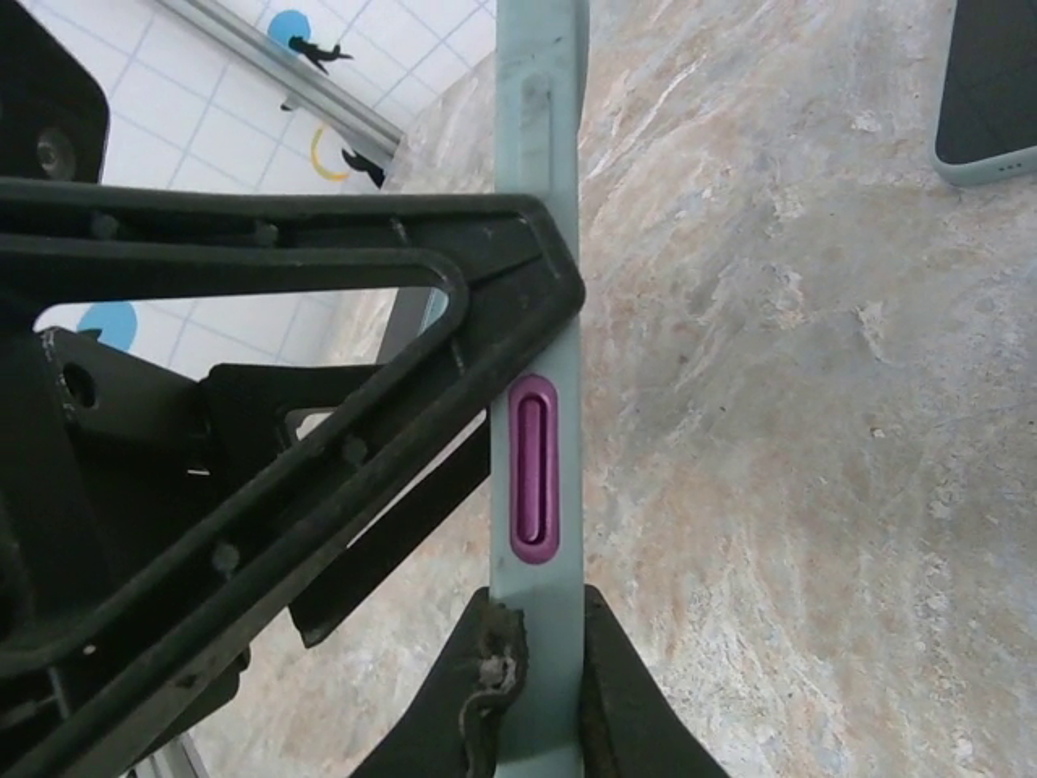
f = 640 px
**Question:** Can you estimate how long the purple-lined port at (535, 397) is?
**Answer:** 2 cm

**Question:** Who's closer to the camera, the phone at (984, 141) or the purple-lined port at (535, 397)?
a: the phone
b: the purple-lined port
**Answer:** b

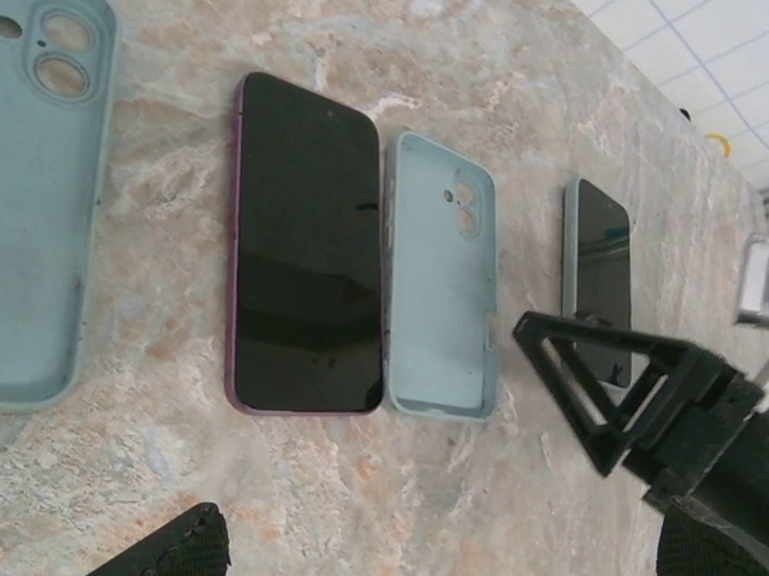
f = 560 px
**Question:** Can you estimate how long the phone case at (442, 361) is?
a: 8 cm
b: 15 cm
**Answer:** b

